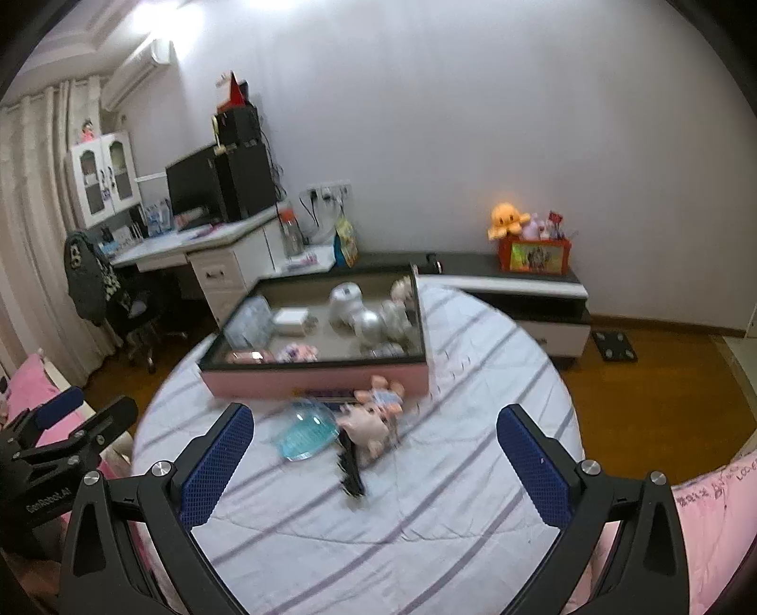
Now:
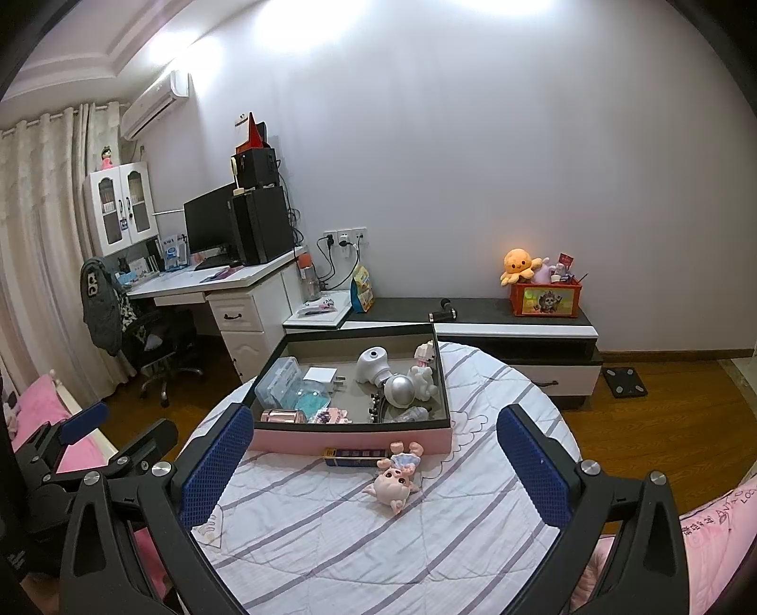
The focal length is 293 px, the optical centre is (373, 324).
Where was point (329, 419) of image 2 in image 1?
[297, 357]
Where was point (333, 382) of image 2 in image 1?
[305, 324]
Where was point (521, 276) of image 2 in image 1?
[508, 230]
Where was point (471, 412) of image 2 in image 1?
[452, 352]
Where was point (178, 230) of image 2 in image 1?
[161, 195]
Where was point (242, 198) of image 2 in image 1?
[223, 156]
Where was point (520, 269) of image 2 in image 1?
[508, 224]
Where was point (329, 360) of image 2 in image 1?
[302, 302]
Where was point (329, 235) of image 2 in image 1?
[312, 190]
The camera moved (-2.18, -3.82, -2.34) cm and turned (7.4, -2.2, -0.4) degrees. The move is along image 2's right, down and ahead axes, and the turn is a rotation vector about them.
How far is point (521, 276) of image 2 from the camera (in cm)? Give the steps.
Match in image 1: (508, 230)
Lens distortion: too large to triangulate
Depth ≈ 114.8 cm
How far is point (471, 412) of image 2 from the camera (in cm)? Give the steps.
Match in image 1: (452, 352)
Lens distortion: too large to triangulate
Depth ≈ 37.5 cm
